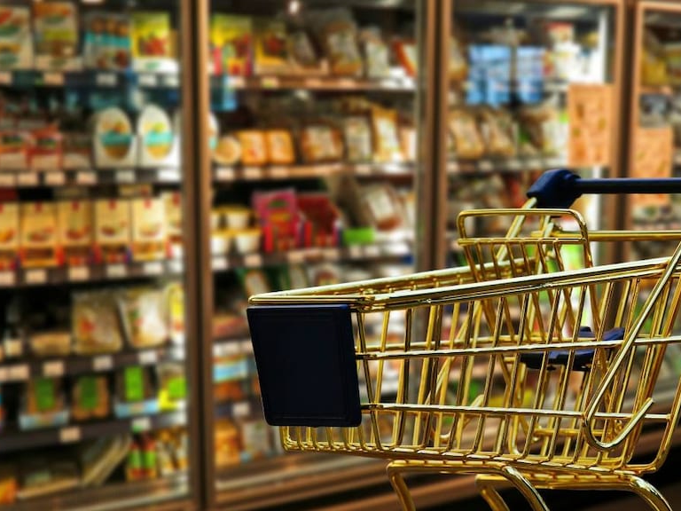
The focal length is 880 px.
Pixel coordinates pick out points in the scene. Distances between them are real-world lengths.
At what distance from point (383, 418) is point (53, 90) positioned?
1.73 metres

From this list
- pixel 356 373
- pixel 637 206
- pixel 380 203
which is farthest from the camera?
pixel 637 206

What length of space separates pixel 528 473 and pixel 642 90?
2.99 meters

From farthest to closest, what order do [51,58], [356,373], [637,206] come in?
1. [637,206]
2. [51,58]
3. [356,373]

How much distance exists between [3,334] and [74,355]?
23 centimetres

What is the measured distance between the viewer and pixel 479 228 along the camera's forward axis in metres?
3.67

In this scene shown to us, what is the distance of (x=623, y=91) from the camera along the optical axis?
359 cm

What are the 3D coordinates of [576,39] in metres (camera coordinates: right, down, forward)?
(1.02, -0.93, 3.78)

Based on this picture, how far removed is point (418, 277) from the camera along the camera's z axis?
1137mm

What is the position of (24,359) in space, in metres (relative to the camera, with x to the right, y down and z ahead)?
(-0.99, 0.33, 2.77)

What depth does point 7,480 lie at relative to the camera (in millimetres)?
2806

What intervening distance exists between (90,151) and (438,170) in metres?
1.19

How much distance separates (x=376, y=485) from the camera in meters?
3.11

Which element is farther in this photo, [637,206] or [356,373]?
[637,206]

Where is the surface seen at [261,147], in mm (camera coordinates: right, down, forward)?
(-279, -379, 3098)

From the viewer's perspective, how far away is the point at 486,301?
4.01ft

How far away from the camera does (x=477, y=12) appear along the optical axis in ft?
11.6

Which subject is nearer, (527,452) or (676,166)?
(527,452)

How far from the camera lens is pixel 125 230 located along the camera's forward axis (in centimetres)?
287

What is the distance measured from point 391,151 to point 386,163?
139mm

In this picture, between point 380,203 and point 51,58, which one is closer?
point 51,58

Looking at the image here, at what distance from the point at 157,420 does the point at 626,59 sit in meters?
2.30

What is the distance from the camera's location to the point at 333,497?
3033 millimetres
